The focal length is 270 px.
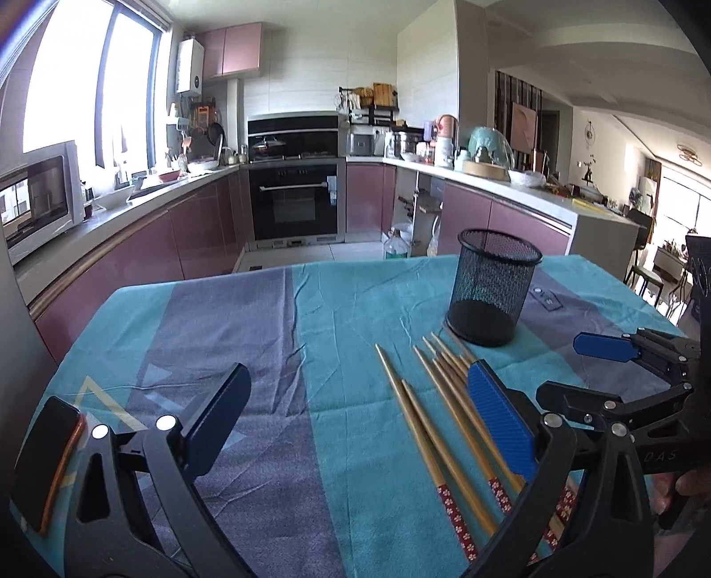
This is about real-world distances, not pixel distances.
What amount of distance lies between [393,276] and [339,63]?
2.888 metres

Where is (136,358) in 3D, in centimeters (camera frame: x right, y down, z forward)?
(-22.9, 7.3, 20.5)

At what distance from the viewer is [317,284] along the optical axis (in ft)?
1.120

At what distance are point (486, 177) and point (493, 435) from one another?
4.025 ft

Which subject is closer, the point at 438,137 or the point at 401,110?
the point at 438,137

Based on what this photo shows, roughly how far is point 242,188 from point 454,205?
172.5 cm

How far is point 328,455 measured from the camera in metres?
0.153

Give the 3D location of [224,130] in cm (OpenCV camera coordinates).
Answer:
(-134.6, -158.0, 217.8)

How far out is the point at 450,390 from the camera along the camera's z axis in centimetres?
20.2

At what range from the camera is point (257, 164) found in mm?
2023

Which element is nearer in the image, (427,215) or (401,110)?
(427,215)

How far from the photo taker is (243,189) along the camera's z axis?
2082 mm

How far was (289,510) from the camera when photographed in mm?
116

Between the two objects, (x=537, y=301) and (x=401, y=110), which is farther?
(x=401, y=110)

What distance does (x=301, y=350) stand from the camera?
0.243m

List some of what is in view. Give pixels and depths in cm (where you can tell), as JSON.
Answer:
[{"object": "cloth-covered tabletop", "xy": [276, 356], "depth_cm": 23.4}, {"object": "wooden chopsticks", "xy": [461, 422], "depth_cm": 17.3}, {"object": "black mesh cup", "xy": [493, 288]}, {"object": "phone", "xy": [44, 467]}]

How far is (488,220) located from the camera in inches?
40.36

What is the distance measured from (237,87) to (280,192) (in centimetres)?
130.0
